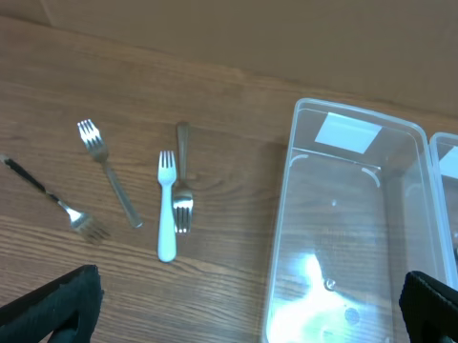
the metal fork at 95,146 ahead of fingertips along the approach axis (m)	0.347
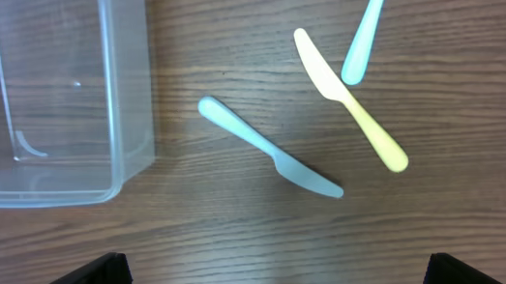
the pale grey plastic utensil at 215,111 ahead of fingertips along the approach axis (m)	0.238
